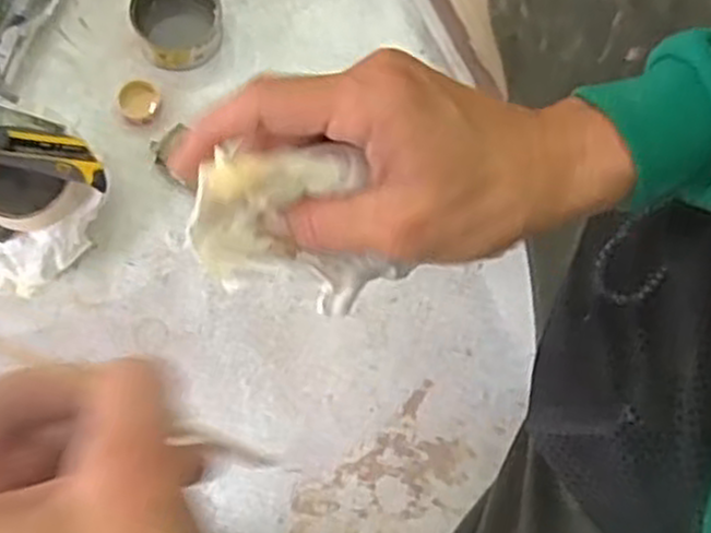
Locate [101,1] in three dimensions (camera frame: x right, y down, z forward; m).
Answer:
(-0.251, -0.261, 0.821)

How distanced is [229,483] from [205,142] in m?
0.47

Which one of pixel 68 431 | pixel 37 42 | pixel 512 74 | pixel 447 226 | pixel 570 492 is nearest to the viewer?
pixel 68 431

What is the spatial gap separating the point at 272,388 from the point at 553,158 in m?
0.47

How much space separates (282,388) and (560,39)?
358 millimetres

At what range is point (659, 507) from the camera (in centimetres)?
38.1

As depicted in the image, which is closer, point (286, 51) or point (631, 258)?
point (631, 258)

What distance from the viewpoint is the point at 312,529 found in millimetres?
713

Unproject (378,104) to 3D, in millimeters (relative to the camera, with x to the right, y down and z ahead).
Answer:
(7, -55, 293)

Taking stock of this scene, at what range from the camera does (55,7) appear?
2.596 ft

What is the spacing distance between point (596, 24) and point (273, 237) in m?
0.35

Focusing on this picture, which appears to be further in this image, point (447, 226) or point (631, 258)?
point (631, 258)

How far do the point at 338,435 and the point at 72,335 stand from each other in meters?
0.25

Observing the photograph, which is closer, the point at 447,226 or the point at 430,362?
the point at 447,226

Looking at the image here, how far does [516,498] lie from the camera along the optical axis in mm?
410

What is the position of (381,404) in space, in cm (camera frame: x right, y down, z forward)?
(2.1, 11.9, 74.5)

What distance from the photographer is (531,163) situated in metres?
0.31

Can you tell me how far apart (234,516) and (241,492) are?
0.067 feet

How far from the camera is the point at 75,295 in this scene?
0.74 metres

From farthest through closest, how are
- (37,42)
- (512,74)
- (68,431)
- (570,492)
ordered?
1. (37,42)
2. (512,74)
3. (570,492)
4. (68,431)

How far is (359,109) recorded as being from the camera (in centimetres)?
29.5

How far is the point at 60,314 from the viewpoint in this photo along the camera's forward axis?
736 millimetres

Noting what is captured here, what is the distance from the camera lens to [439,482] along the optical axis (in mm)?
731
